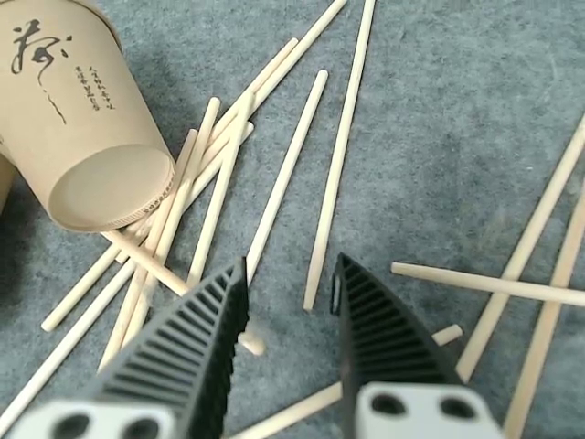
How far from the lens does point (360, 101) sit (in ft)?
0.700

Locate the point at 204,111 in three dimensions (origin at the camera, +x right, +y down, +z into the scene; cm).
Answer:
(-4.7, -5.9, 22.3)

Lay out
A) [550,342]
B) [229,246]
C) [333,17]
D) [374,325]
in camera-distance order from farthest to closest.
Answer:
1. [333,17]
2. [229,246]
3. [550,342]
4. [374,325]

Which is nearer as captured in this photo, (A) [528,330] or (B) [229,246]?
(A) [528,330]

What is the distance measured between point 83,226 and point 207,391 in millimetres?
120

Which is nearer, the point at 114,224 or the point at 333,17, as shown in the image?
the point at 114,224

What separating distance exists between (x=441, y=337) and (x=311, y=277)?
5.7 centimetres

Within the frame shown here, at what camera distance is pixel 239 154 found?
0.688ft

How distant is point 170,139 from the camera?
0.717 ft

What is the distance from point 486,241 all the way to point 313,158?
87 millimetres

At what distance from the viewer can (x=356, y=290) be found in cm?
11.0

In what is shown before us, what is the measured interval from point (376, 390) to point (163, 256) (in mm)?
136

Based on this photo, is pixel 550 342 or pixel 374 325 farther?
pixel 550 342

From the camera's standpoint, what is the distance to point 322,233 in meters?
0.185

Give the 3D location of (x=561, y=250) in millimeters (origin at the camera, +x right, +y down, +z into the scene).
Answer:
(112, 12, 171)

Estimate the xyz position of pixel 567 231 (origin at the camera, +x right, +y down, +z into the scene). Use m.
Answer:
(0.116, 0.005, 0.175)

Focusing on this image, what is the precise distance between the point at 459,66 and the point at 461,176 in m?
0.065

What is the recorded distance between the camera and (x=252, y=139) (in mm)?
212

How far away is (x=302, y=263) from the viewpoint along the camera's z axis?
18.4 centimetres

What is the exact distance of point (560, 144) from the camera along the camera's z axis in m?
0.191

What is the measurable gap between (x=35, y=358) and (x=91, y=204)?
0.076 m

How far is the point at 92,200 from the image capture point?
0.168 metres

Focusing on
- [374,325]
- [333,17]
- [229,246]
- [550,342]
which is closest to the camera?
[374,325]
